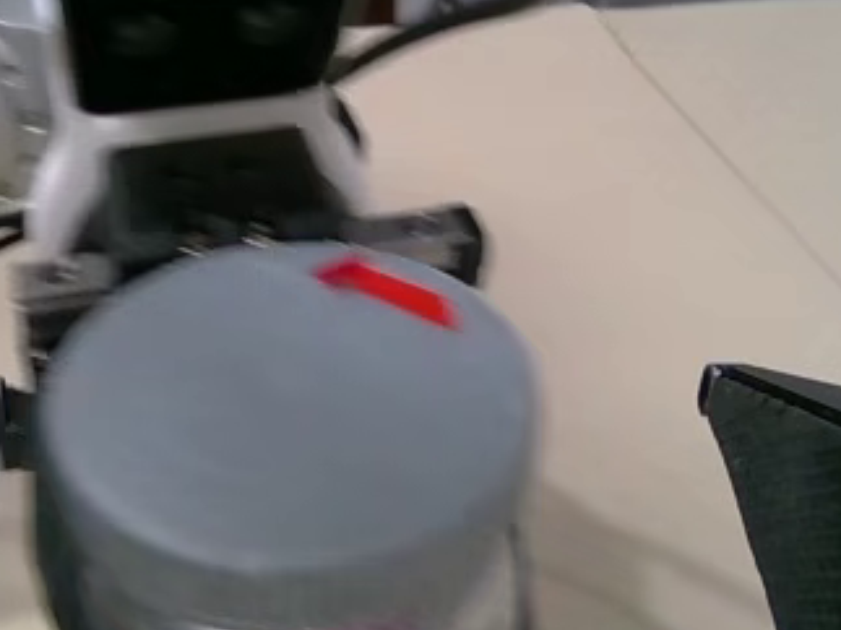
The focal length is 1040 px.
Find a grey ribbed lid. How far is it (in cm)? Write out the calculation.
Location: (282, 451)
Edges: (42, 438), (532, 438)
Apparent size = 532 - 42 = 490 px
Real size ≈ 4.7 cm
Distance = focal length × real size / apparent size = 1040 × 4.7 / 490 = 10.0 cm
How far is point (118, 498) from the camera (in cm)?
9.3
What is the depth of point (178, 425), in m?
0.098
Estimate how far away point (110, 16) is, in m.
0.147
